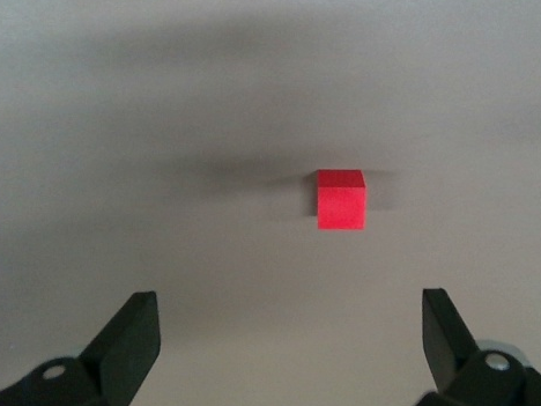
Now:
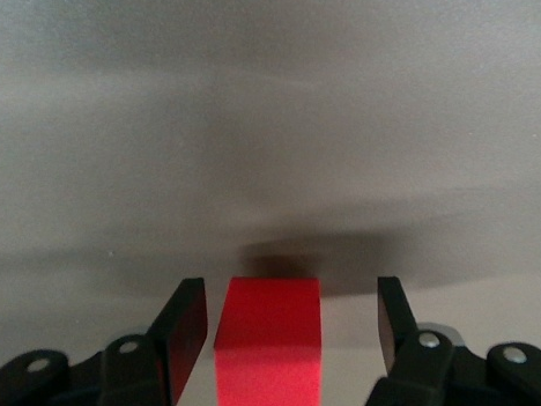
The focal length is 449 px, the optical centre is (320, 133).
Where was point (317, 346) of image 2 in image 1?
[365, 187]
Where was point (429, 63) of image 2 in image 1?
[413, 61]
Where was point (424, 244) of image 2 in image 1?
[414, 149]
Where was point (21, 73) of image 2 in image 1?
[233, 67]
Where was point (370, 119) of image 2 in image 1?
[387, 87]
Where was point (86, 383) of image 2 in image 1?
on the gripper
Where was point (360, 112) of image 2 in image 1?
[382, 84]
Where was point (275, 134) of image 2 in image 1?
[344, 94]
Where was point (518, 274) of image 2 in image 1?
[461, 166]
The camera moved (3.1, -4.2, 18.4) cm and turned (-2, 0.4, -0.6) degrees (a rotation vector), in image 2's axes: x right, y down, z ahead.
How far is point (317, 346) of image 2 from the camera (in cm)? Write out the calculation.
Same point in image 1: (365, 187)
Lens distortion: small
Corrected for the turn = (365, 187) rotated by (2, -0.4, 0.6) degrees = (361, 172)
Shift in y = 172 - 346 = -174 px
Pixels from centre = 172 - 133 = 39 px
Depth = (focal length * move down - pixels from centre * move ahead) / shift = (449 * (-4.2) - 39 * 18.4) / (-174) = (-1885.8 - 717.6) / (-174) = -2603.4 / (-174) = 15.0 cm
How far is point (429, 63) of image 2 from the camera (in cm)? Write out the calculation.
Same point in image 1: (413, 61)
Lens distortion: small
Corrected for the turn = (413, 61) rotated by (2, -0.4, 0.6) degrees = (411, 46)
Shift in x = 411 - 429 = -18 px
Pixels from centre = 411 - 320 = 91 px
Depth = (focal length * move right - pixels from centre * move ahead) / shift = (449 * 3.1 - 91 * 18.4) / (-18) = (1391.9 - 1674.4) / (-18) = -282.5 / (-18) = 15.7 cm
